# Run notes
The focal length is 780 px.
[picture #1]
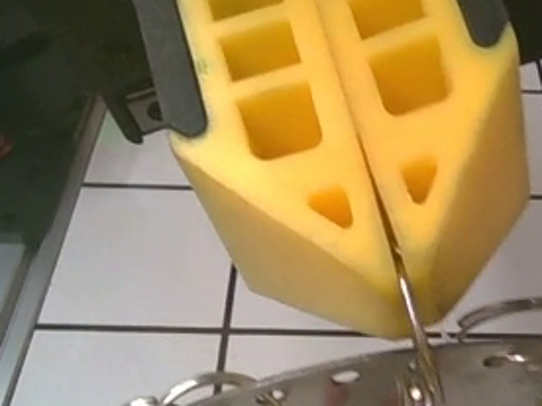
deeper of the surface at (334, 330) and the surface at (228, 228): surface at (334, 330)
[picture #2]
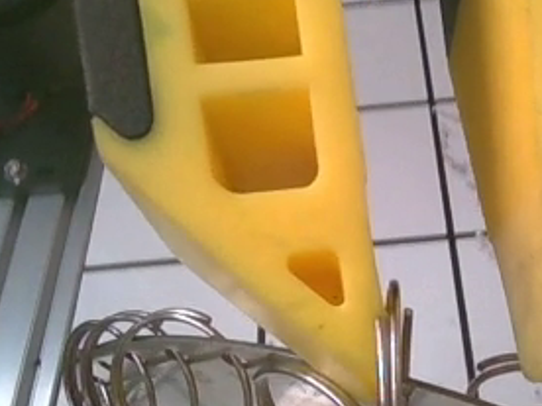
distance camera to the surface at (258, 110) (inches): 3.2
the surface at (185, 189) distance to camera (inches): 3.1
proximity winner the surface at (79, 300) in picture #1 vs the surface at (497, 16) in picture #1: surface at (497, 16) in picture #1
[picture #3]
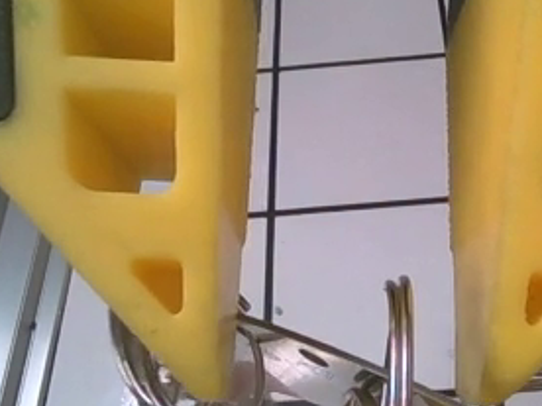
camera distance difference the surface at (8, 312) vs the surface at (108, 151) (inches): 11.9
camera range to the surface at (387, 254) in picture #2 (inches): 15.9
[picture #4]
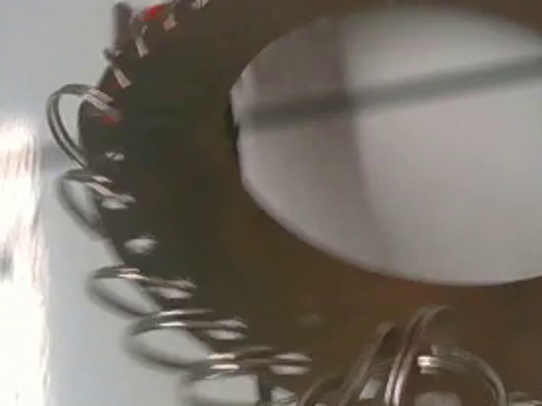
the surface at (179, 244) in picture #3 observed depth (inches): 3.1
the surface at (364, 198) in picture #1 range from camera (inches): 3.8
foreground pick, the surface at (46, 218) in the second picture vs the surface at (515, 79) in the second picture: surface at (515, 79) in the second picture
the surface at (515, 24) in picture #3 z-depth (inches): 3.0
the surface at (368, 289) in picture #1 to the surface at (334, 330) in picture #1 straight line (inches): 12.4
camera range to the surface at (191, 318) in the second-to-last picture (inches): 3.2
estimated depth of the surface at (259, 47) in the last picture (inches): 7.9
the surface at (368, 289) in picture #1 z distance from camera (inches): 3.8
